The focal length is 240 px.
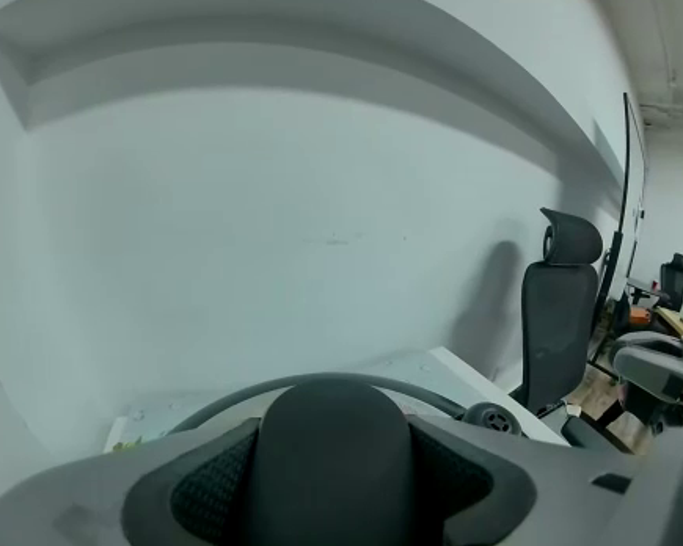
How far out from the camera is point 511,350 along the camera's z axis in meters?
1.018

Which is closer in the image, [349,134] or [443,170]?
[349,134]

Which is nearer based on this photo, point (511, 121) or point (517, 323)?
point (511, 121)

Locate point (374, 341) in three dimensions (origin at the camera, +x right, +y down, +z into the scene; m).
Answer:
(0.088, 0.178, 0.600)

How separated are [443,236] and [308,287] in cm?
38.3

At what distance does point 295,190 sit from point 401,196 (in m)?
0.238

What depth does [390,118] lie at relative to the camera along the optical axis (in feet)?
1.512

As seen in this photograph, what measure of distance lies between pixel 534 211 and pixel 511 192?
21.3cm

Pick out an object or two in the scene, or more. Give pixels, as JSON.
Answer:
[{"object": "lid knob", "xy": [333, 531]}]

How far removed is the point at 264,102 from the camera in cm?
35.6

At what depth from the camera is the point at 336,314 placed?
529 millimetres

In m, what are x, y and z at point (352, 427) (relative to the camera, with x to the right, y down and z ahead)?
(0.005, 0.065, 0.087)

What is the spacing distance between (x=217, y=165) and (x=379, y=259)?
14.78 inches

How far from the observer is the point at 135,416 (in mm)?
333

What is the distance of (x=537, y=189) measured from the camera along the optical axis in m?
0.772

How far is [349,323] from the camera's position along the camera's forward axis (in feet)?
1.806

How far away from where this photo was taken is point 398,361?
55.2 cm

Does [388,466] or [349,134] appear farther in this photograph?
[349,134]
